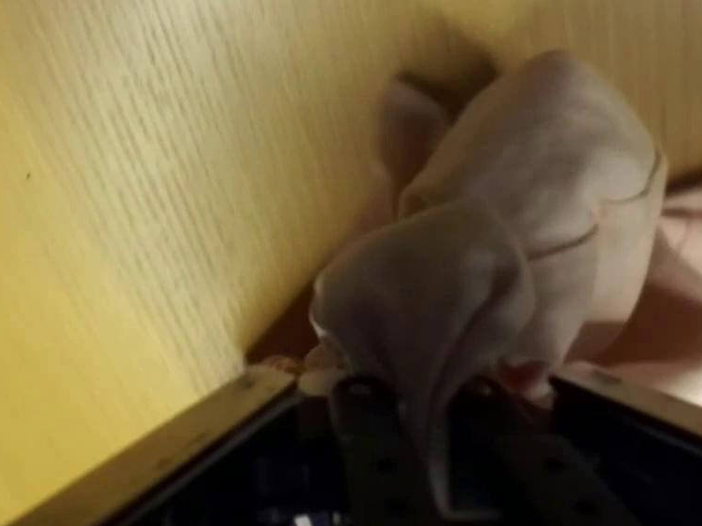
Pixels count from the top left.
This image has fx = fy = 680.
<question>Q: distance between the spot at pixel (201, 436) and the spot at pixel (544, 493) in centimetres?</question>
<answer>5.3 cm.</answer>
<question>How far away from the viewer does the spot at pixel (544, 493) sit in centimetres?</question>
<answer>9.8 cm.</answer>
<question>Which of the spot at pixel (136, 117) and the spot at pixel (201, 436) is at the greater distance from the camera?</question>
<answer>The spot at pixel (136, 117).</answer>
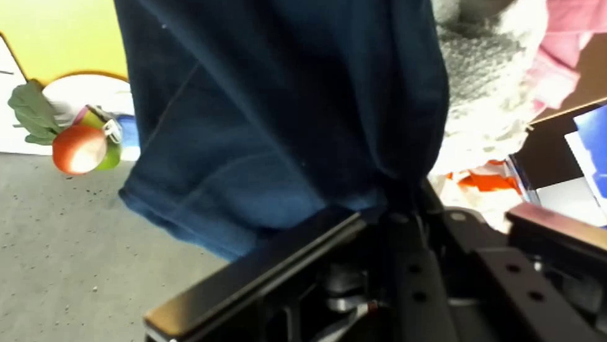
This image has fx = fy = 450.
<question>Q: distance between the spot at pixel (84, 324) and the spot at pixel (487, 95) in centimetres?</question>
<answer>73.0 cm.</answer>
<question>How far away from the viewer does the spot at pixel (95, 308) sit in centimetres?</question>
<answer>74.4 cm.</answer>
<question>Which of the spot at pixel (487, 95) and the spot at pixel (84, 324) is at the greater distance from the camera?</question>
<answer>The spot at pixel (84, 324).</answer>
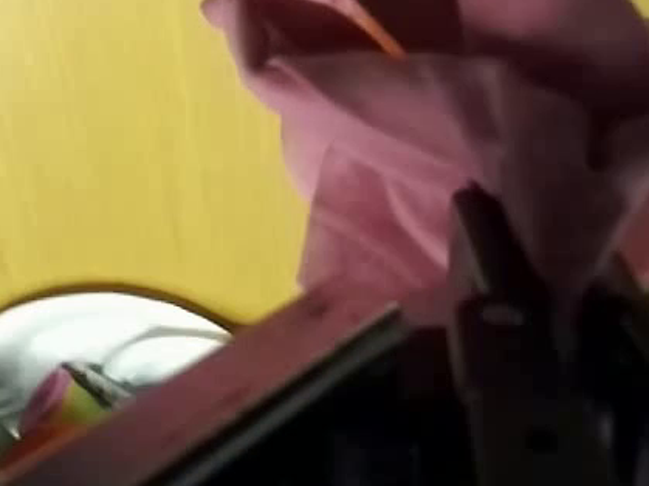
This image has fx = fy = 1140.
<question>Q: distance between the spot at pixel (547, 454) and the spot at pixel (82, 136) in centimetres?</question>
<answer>56.4 cm.</answer>
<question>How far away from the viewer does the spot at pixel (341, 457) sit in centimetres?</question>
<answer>12.1 cm.</answer>
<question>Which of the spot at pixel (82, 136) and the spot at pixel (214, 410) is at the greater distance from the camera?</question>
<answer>The spot at pixel (82, 136).</answer>
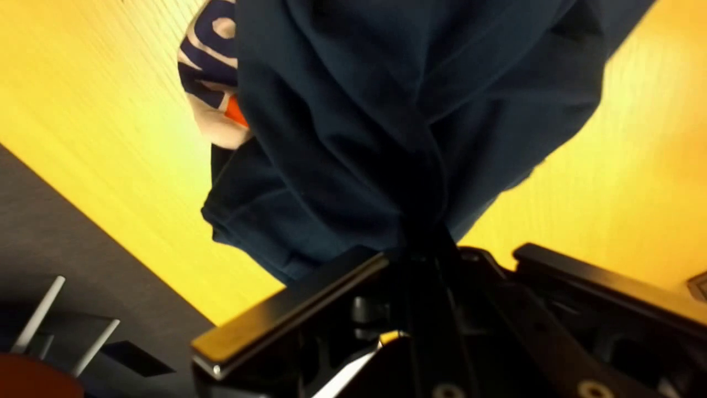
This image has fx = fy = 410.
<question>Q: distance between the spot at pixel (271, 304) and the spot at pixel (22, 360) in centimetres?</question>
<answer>210.9 cm.</answer>
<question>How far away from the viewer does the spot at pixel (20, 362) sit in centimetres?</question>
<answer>162.4 cm.</answer>
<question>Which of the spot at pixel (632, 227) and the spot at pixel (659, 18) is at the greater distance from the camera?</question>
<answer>The spot at pixel (632, 227).</answer>
